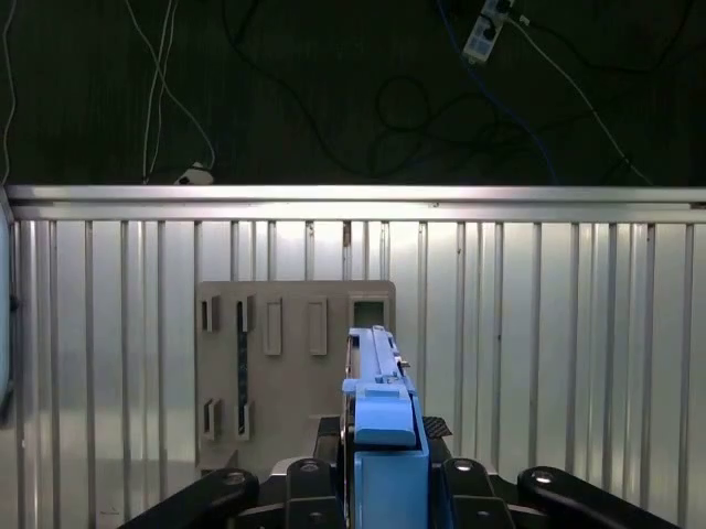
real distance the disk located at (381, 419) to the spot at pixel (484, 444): 0.39 meters
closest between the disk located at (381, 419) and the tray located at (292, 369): The disk
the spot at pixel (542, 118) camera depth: 1.25 meters
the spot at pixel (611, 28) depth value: 1.24 meters
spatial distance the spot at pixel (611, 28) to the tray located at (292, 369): 1.38 meters
